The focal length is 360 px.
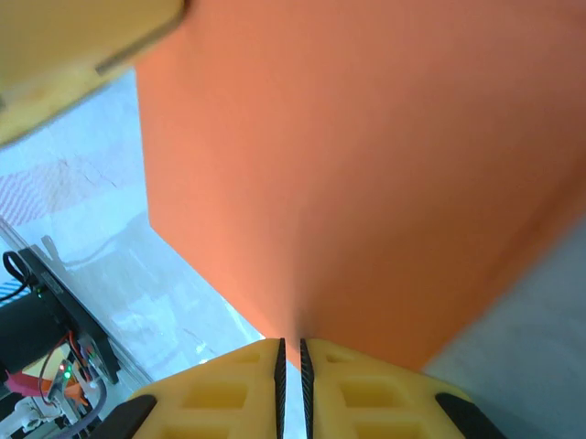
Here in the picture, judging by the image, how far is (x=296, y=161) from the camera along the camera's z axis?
0.223 ft

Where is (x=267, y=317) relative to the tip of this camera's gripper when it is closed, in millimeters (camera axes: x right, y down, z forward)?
(-7, -8, 8)

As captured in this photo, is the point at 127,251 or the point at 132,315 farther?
the point at 132,315

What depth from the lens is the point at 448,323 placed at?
0.198 feet

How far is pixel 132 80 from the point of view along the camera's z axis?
0.314 ft

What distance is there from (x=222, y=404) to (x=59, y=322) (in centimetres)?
34.2

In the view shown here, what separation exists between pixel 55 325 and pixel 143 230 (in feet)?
0.92

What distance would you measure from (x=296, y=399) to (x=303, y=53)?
9.8cm

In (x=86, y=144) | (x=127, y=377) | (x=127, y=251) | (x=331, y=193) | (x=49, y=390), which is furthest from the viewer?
(x=49, y=390)

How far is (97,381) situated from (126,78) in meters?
0.38

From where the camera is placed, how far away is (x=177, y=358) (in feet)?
0.59

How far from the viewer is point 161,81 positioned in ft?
0.28

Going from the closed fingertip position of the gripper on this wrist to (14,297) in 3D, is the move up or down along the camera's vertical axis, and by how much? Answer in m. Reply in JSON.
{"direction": "down", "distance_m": 0.047}

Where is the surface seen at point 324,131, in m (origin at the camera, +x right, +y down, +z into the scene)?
(0.006, -0.015, 0.061)

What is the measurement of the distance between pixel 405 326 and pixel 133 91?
90 millimetres

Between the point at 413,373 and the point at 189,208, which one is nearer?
the point at 413,373

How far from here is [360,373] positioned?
6.9 cm

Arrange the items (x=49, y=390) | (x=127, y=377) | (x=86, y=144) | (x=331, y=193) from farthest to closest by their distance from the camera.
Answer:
(x=49, y=390) → (x=127, y=377) → (x=86, y=144) → (x=331, y=193)

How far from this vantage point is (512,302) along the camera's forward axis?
2.02 inches

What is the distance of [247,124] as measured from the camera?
0.07 meters

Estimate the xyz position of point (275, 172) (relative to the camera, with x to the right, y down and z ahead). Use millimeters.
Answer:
(-3, -10, 73)

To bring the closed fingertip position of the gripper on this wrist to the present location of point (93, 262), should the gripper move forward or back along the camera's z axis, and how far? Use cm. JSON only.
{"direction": "forward", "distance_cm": 12.2}

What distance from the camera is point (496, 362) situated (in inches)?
2.25

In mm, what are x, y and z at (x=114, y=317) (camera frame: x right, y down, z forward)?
(-119, 66, 244)

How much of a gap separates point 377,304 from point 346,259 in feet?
0.04

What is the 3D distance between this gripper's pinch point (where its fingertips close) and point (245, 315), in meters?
0.02
